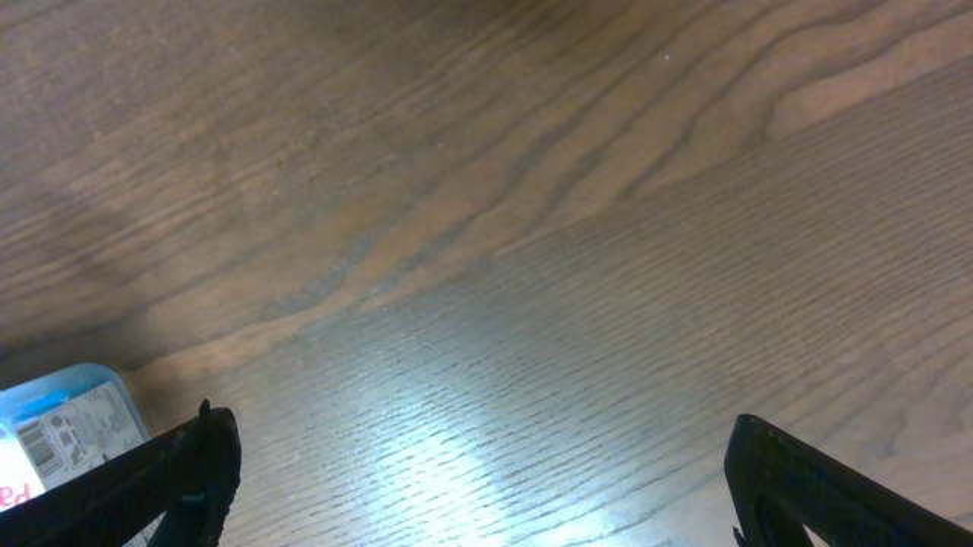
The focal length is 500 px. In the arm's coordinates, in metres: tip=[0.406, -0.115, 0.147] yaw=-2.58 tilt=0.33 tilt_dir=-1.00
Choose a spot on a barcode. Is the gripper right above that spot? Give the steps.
Barcode: at (41, 455)
Spot straight below the gripper: (485, 309)
Gap right in the image ≈ -0.186 m
Gap up in the image ≈ -0.054 m
Image right, in the arm's axes = (cos(yaw), sin(yaw)) = (cos(-2.58), sin(-2.58)) = (-0.846, -0.533)
Image up, in the arm's axes = (-sin(yaw), cos(yaw)) = (0.533, -0.846)
Move = gap right × image right + gap up × image up = -0.186 × (-0.846, -0.533) + (-0.054) × (0.533, -0.846) = (0.129, 0.145) m
Goal = tip + move = (0.406, -0.115) + (0.129, 0.145) = (0.535, 0.030) m
Length of the move = √(0.129² + 0.145²) = 0.194 m
Lined up (within 0.02 m)? 0.194 ≥ 0.02, so no
